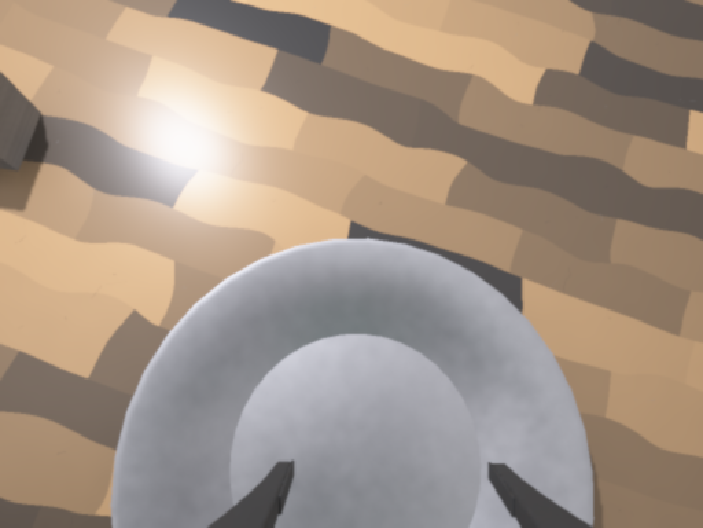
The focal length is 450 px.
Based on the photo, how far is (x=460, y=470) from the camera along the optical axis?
0.655 ft

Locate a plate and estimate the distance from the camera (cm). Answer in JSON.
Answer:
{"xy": [350, 399], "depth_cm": 20.4}

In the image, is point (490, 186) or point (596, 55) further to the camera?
point (596, 55)

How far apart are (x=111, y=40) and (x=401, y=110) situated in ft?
0.539

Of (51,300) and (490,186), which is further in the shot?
(490,186)

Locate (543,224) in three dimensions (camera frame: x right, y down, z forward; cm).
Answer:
(10.1, -2.1, 24.0)

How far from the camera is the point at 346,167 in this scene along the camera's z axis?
0.240m

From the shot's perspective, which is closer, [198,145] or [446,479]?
[446,479]

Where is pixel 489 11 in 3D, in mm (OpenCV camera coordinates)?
(84, -153, 276)

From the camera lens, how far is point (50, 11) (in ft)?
0.829

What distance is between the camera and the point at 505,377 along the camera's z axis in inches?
8.03

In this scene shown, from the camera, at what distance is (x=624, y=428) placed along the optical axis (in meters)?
0.214

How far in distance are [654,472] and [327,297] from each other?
0.171 meters

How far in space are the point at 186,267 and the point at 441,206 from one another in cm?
13.2

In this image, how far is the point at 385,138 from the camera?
24.7cm

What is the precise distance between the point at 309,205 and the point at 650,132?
20.0 cm

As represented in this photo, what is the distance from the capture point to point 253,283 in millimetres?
201

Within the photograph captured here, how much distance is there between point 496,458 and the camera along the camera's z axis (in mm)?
200
